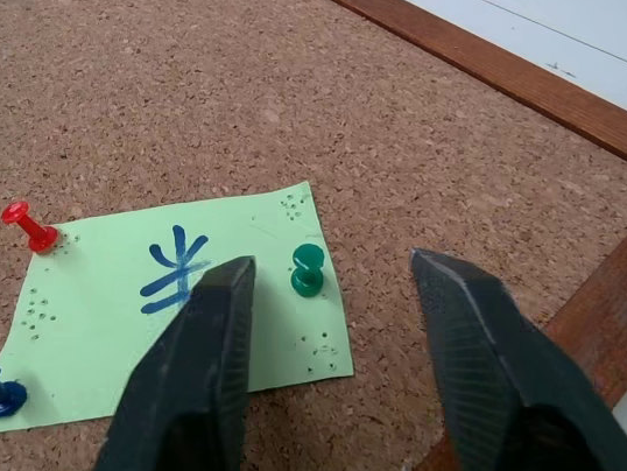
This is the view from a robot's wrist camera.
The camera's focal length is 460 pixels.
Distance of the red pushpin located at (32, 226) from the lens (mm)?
109 mm

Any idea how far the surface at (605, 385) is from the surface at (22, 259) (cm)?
13.6 cm

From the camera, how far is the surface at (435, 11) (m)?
0.194 m

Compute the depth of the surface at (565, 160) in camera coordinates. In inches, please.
5.2 in

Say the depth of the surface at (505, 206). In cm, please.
12.2 cm

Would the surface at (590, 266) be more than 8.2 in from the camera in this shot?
no

